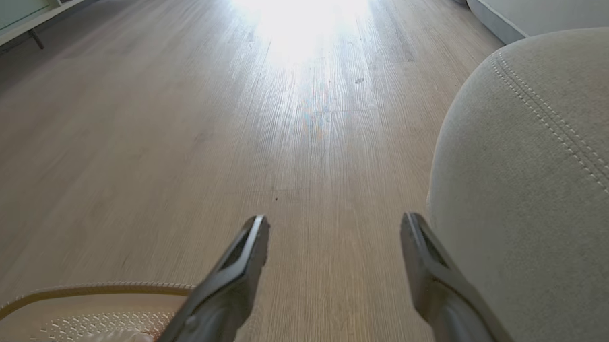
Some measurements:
Query: So how far is the point at (11, 330) from the point at (82, 338)? (in inches)
Result: 2.7
Query: What depth would a depth sensor at the camera report for the point at (17, 217)? (in inches)
Result: 29.2
Query: Depth estimate for the point at (347, 116), please. (in inches)
Result: 34.3
